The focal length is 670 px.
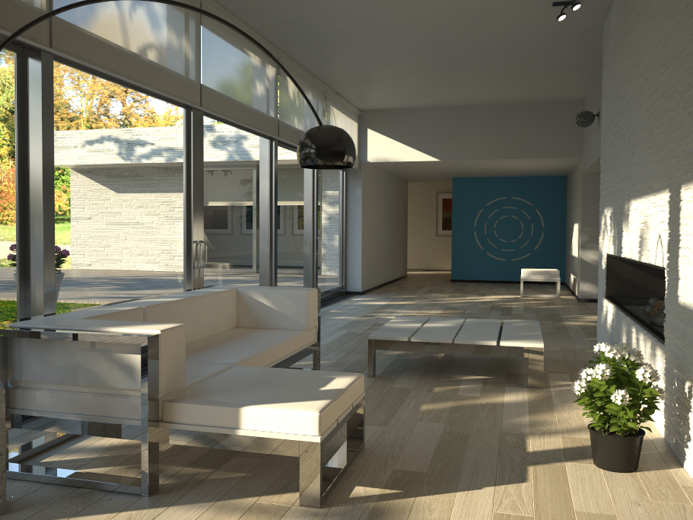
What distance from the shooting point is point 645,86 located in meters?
4.22

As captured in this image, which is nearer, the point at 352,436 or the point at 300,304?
the point at 352,436

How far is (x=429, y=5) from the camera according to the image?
5.94m

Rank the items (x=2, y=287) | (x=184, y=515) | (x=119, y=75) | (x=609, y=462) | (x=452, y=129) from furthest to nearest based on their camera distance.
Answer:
(x=452, y=129), (x=119, y=75), (x=2, y=287), (x=609, y=462), (x=184, y=515)

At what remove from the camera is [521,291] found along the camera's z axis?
437 inches

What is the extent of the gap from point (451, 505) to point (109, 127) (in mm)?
3274

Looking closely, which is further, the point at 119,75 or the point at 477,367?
the point at 477,367

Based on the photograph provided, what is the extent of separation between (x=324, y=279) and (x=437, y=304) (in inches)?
68.1

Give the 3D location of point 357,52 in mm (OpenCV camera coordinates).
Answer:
(118, -2308, 7483)

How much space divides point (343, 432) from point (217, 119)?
11.5 ft

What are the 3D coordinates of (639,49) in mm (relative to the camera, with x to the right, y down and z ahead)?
(1908, -1374, 4431)

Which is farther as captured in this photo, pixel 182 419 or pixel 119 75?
pixel 119 75

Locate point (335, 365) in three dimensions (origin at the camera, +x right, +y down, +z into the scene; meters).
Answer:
(-0.08, 0.84, 5.34)

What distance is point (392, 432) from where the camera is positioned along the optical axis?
3595mm

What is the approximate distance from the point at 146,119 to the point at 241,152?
176 centimetres

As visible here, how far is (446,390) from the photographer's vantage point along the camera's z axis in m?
4.56

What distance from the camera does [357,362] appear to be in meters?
5.50

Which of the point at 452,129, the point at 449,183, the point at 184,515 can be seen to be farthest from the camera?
the point at 449,183

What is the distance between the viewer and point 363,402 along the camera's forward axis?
3.30 metres

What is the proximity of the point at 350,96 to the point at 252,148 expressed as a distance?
11.4ft

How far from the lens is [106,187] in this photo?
4.46 metres

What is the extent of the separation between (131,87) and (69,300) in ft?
5.20

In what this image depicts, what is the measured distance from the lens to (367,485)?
9.31 feet
